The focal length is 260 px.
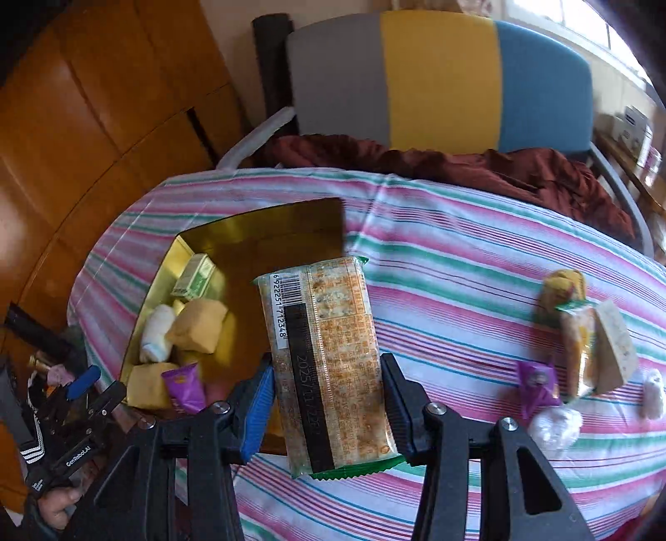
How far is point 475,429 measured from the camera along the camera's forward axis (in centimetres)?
6.7

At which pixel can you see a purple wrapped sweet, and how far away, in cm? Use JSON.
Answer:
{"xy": [537, 387], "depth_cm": 16.1}

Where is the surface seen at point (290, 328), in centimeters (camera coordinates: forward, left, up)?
(11.6, 1.7, -1.8)

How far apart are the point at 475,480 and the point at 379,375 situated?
17.9cm

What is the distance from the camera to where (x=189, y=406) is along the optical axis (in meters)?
0.217

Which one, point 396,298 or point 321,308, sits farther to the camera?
point 396,298

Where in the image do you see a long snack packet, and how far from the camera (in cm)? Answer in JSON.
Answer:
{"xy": [328, 357], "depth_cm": 11.2}

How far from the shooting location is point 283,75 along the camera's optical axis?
0.782 meters

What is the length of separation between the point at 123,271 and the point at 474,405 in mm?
691

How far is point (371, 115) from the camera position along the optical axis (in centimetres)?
74.5

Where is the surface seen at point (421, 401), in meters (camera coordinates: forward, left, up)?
(0.082, -0.034, -0.040)

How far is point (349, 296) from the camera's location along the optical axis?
11.7cm

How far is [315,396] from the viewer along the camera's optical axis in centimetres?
10.7

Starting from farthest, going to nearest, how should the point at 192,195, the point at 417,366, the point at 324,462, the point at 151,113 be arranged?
the point at 151,113 > the point at 192,195 > the point at 417,366 > the point at 324,462

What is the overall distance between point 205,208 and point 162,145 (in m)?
0.729

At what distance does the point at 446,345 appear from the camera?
9.17 inches

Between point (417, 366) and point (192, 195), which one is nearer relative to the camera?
point (417, 366)

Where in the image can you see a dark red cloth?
(478,166)

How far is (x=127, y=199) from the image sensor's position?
2.455ft

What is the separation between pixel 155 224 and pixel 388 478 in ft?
2.264
